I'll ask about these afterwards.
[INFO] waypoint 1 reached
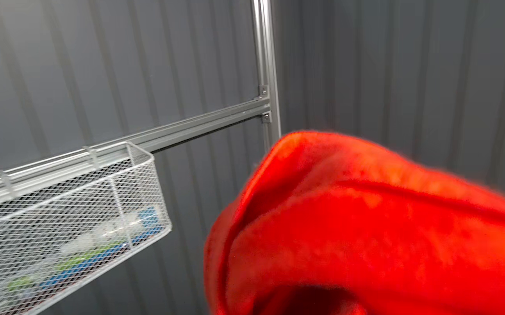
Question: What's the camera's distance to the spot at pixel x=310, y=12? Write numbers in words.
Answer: twenty-two inches

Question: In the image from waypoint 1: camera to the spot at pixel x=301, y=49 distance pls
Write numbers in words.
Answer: twenty-four inches

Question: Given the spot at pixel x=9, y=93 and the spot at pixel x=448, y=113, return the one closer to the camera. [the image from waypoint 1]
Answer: the spot at pixel x=9, y=93

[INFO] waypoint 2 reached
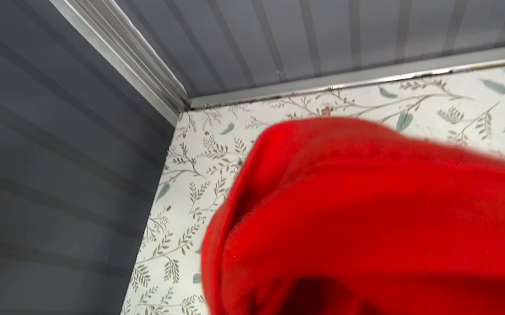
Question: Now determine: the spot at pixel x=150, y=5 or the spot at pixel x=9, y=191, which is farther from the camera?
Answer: the spot at pixel x=150, y=5

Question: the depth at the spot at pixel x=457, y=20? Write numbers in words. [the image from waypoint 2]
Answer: twelve inches

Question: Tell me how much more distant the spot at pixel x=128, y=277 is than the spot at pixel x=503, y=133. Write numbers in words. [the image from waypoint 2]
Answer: five inches

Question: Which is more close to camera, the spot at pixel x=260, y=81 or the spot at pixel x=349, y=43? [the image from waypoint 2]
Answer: the spot at pixel x=349, y=43

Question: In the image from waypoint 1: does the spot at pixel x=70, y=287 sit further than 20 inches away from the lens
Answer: no

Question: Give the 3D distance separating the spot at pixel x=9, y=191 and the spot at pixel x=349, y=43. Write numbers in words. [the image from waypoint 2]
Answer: seventeen inches

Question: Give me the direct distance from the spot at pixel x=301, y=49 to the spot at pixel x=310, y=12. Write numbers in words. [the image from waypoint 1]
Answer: three inches

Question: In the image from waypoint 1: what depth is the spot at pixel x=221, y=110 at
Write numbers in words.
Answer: twenty-two inches

